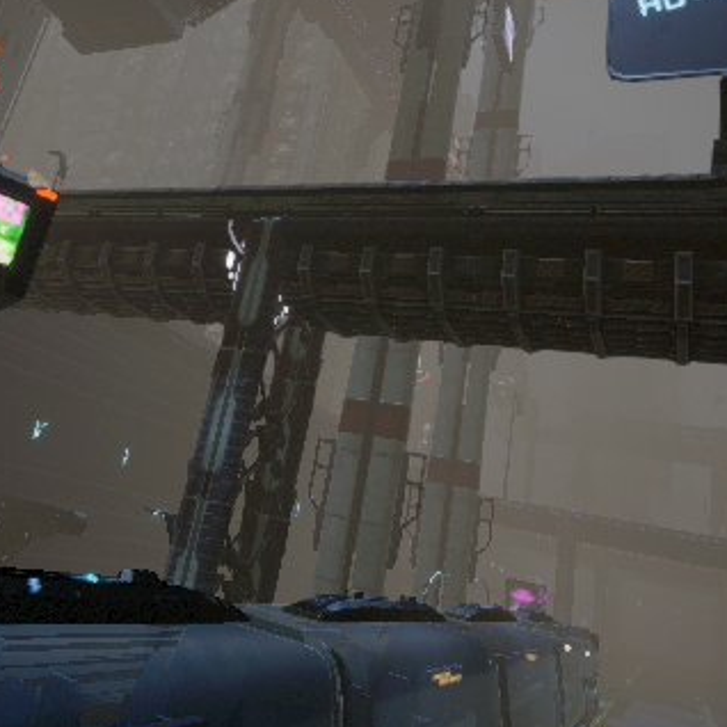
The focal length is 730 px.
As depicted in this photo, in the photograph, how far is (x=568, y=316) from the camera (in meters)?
13.3

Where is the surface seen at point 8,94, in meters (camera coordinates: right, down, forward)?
(-19.10, -14.39, 35.59)

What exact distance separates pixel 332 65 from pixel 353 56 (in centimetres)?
1458

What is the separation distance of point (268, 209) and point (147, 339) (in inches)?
745

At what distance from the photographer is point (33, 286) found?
17924mm

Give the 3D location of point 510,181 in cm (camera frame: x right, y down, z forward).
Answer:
(248, -317, 1250)

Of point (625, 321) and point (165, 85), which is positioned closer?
point (625, 321)

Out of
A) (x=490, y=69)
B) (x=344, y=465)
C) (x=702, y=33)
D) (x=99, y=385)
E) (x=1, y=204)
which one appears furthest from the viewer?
(x=490, y=69)

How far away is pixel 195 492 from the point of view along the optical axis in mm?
14498

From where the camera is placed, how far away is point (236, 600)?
14959 millimetres

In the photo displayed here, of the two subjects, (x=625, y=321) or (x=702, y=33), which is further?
(x=625, y=321)

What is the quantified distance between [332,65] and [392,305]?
6103cm

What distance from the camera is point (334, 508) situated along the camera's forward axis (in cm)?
2386

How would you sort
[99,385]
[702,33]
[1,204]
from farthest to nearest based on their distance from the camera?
[99,385], [702,33], [1,204]

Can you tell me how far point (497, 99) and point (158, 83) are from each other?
48.5 metres

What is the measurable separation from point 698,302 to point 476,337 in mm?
4171

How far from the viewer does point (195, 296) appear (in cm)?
1621

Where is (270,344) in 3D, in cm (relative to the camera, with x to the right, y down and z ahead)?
(-201, -50, 1549)

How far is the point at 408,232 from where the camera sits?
545 inches

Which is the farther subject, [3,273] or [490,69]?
[490,69]

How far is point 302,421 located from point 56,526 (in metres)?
11.8

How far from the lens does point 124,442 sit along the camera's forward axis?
3144 centimetres

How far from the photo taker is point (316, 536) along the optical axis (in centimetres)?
2416
